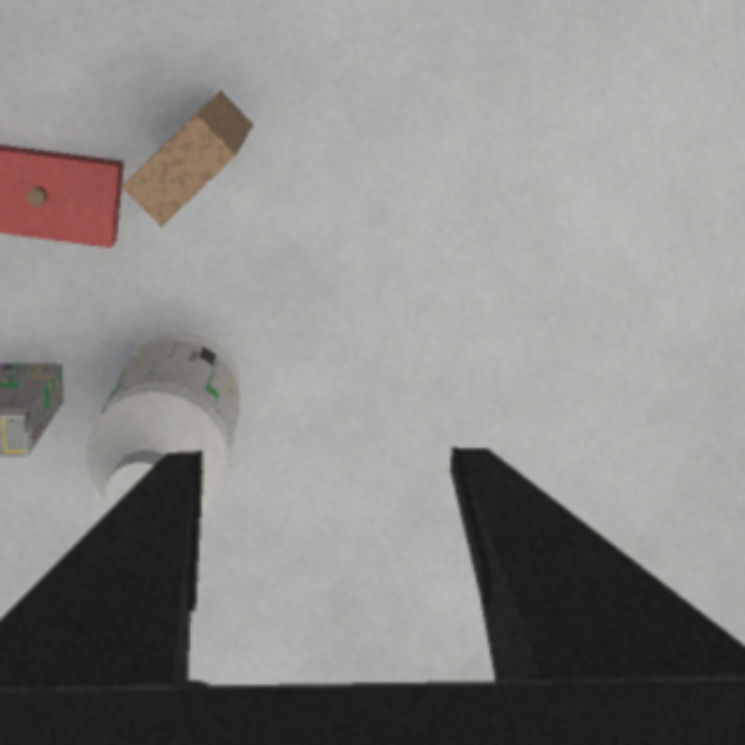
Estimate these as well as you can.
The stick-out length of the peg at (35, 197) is 0.6 centimetres.
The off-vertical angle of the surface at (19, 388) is 0°.
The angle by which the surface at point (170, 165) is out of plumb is 90°.
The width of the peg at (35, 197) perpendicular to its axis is 0.8 centimetres.
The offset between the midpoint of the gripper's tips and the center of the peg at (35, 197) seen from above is 14.0 centimetres.
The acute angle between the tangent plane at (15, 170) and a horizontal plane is 0°.
